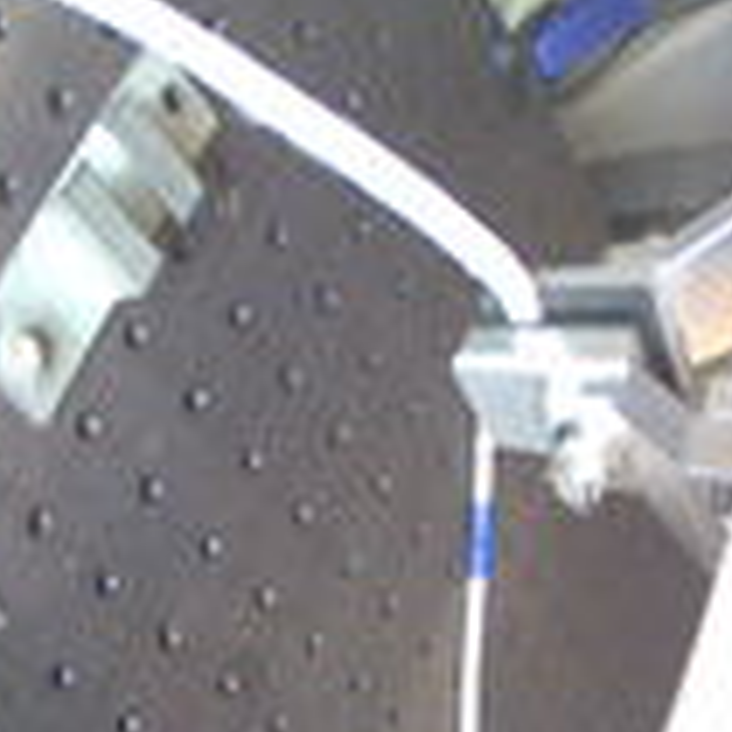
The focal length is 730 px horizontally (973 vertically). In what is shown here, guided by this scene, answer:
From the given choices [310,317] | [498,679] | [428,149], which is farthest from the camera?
[498,679]

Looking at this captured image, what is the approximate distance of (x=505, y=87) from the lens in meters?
0.308

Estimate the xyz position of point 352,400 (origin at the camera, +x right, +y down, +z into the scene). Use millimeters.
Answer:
(-5, 9, 257)

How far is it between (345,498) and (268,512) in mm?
32

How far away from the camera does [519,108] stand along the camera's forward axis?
0.314m

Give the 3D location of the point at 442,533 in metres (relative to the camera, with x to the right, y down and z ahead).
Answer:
(0.030, 0.050, 0.286)

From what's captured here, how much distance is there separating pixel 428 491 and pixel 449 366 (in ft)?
0.124

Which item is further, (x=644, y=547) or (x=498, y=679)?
(x=644, y=547)

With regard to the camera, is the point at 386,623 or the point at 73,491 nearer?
the point at 73,491

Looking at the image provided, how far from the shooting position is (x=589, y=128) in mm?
1300

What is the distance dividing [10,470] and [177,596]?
60mm

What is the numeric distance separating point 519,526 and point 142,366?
0.594 ft

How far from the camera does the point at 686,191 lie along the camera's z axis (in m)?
1.276

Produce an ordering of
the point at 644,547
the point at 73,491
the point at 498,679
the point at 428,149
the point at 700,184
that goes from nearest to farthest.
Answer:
the point at 73,491 < the point at 428,149 < the point at 498,679 < the point at 644,547 < the point at 700,184

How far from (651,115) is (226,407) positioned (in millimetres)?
1196

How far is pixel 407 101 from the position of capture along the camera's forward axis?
0.272 metres

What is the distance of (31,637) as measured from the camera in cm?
18.6

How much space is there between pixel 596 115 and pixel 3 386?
1250 millimetres

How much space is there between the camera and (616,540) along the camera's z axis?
1.214 ft

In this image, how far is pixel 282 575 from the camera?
9.42 inches

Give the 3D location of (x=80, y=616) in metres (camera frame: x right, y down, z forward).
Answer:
(-0.082, 0.055, 0.195)

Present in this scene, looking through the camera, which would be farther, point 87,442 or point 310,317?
point 310,317

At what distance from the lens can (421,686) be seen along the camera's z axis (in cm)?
28.1
